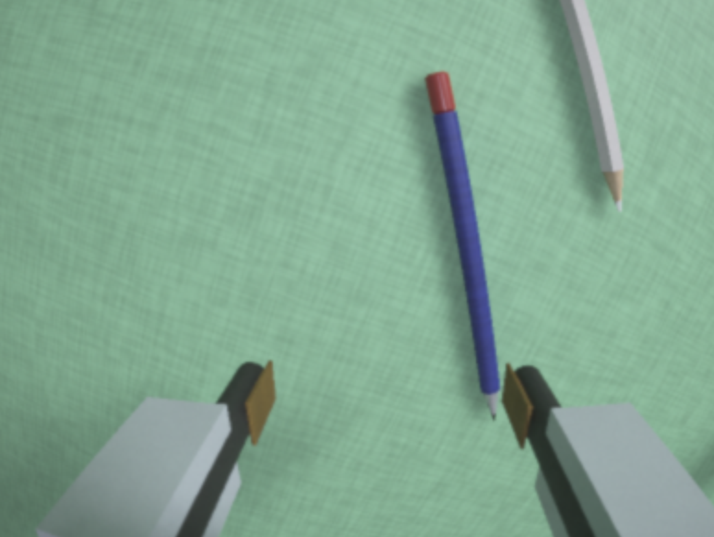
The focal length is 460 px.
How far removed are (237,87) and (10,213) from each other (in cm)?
11.4

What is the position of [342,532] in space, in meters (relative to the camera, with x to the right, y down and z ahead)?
(-0.009, 0.135, 0.209)

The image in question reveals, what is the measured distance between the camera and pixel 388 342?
17.7 cm

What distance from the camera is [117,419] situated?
0.19m

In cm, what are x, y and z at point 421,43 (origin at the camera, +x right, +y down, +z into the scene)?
(2.2, -7.8, 14.5)

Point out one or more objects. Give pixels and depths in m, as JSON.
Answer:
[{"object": "pen", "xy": [465, 233], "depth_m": 0.157}, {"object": "pencil", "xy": [578, 34], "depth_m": 0.136}]

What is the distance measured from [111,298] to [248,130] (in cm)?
8.8

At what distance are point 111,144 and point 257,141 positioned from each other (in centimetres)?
5.8

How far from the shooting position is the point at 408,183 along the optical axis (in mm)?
160

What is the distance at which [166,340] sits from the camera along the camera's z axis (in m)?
0.17

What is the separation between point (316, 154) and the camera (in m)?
0.16

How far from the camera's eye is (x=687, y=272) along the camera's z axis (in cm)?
17.3

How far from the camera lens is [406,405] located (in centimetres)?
18.6

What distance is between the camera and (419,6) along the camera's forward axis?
5.57 inches
